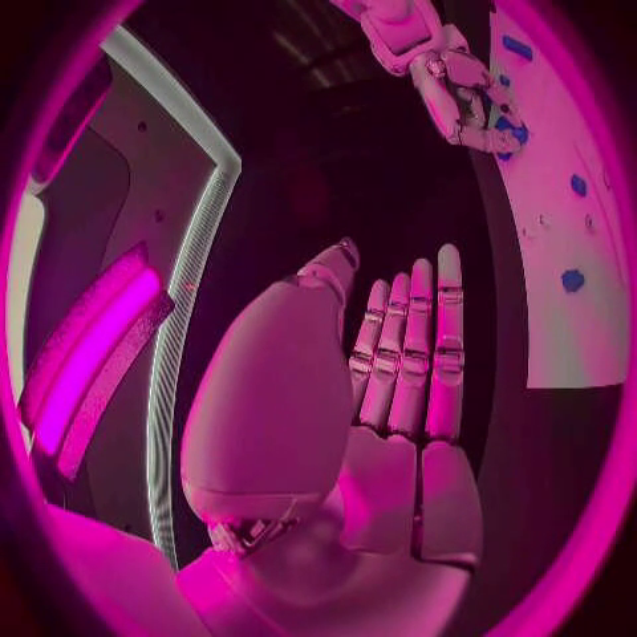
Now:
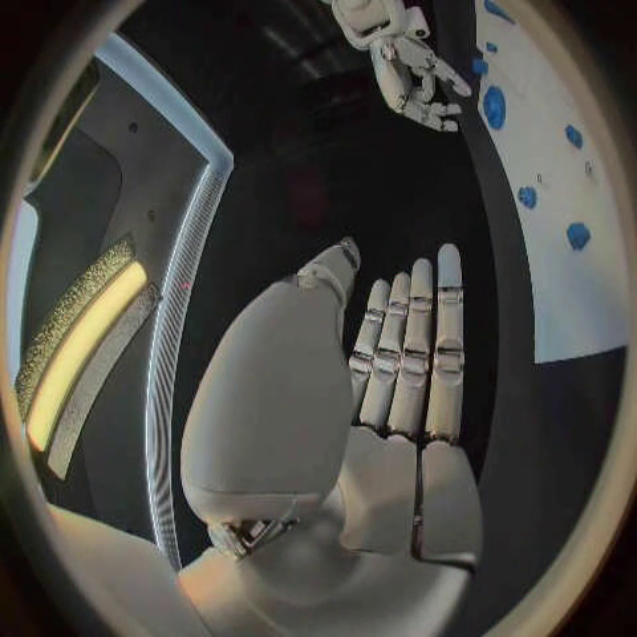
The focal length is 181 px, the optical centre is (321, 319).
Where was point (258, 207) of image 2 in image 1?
[264, 212]
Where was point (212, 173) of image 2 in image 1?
[220, 175]
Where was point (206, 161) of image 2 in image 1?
[214, 163]
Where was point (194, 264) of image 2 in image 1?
[200, 266]
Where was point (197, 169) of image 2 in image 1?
[204, 171]
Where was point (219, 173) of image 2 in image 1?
[227, 176]
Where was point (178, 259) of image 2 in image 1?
[184, 260]
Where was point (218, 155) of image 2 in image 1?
[226, 158]
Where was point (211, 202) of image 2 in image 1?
[217, 204]
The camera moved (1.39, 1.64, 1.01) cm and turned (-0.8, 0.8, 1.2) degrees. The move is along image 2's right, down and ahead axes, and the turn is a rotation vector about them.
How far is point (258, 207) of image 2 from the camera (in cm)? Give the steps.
Match in image 1: (264, 212)
Lens distortion: too large to triangulate
Depth by eye ≈ 110.4 cm
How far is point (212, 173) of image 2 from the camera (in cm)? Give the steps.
Match in image 1: (220, 175)
Lens distortion: too large to triangulate
Depth by eye ≈ 137.2 cm
